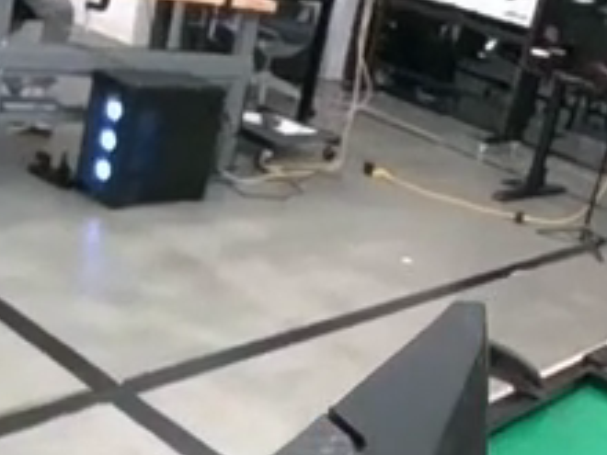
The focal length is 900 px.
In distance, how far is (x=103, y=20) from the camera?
368.0 centimetres

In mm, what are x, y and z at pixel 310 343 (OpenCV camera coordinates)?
(32, 336, 2675)

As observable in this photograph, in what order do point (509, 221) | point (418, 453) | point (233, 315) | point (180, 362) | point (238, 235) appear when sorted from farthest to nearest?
point (509, 221) > point (238, 235) > point (233, 315) > point (180, 362) > point (418, 453)

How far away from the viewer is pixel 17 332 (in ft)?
8.073

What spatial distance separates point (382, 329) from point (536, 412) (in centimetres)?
203.1

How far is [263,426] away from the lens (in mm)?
2229

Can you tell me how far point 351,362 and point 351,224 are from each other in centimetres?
118.1

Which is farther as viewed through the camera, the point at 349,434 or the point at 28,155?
the point at 28,155

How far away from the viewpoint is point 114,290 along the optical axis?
2.779 m

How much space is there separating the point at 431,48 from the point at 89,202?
9.183ft

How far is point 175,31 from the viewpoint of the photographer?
3762 millimetres

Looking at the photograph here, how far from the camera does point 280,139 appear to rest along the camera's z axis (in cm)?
419.0

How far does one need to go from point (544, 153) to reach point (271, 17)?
1618mm

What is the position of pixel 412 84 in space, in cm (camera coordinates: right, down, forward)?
(69.6, -90.8, 562.8)

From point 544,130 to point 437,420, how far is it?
4.643 meters

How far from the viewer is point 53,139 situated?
3.651m

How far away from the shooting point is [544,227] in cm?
416.3

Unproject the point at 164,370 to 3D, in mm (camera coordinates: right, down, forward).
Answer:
(-334, 359, 2393)

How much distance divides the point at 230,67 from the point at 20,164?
85.5 cm

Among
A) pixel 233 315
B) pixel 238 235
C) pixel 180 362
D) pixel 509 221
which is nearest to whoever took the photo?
pixel 180 362

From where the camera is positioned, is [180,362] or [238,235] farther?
[238,235]

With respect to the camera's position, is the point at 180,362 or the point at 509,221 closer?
the point at 180,362

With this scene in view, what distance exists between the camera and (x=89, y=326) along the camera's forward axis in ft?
8.384
